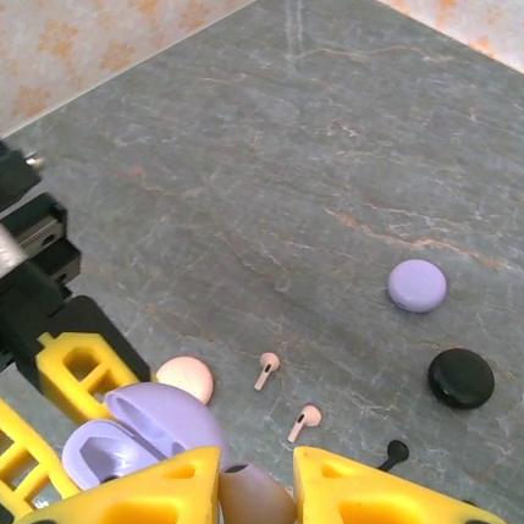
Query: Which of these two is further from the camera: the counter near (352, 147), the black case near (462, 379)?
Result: The counter.
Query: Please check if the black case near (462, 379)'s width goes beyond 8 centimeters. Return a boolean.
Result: False
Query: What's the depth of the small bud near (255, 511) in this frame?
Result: 8.5 centimeters.
